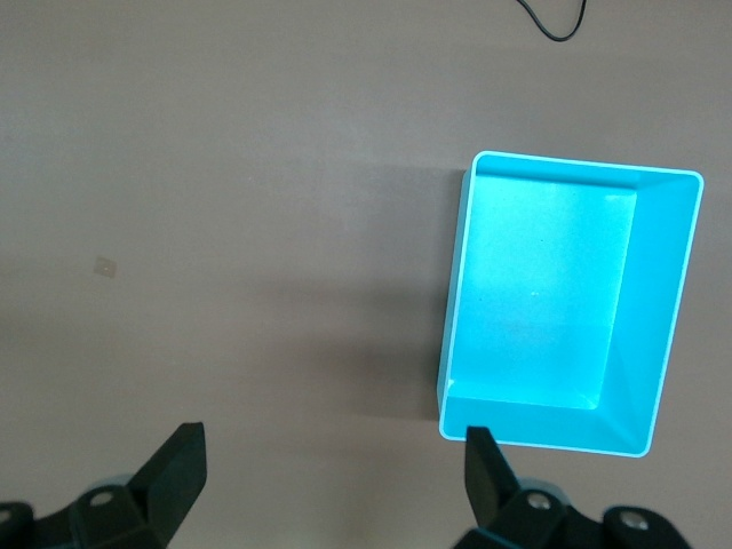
In this picture, how far from the camera is the point at (256, 426)? A rough figure will do.

about 61 centimetres

Please tell me the depth of the point at (128, 432) as seen from the camera. A rough figure will do.

about 62 centimetres

Find the distance between the point at (269, 264) and the camera. A rough figure will do.

about 58 centimetres

So how far away from us is the point at (52, 287) in this picture? A rough figure will do.

about 59 centimetres

The point at (40, 158) is how far from the camera? A rough figure will do.

about 57 centimetres

Checking: how far is the point at (165, 239) from my camera right now? A rough figure will do.

about 58 centimetres

Does the point at (74, 44) lie beyond 23 centimetres of the camera?

yep

